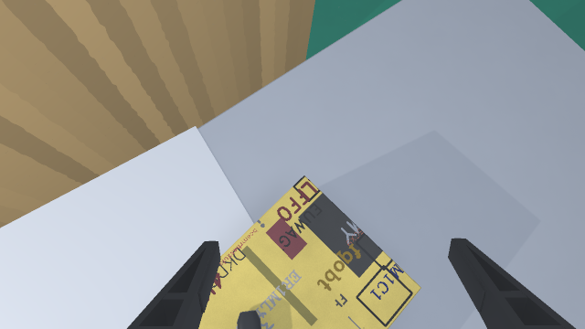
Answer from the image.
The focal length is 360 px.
Input: How far is the point at <368, 155> displaced sideways from the gripper fingers (inches)? Format: JSON Use signs: + is right.
Output: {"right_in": 2.5}
Input: The gripper should point straight at the box at <307, 271>. How far must it move in each in-plane direction (inches)? Format: JSON Use signs: + is right and up.
Output: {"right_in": -0.2, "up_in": -4.2}
Input: Still short of the box at <307, 271> after the jaws advance 6 inches straight ahead? Format: JSON
Output: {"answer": false}
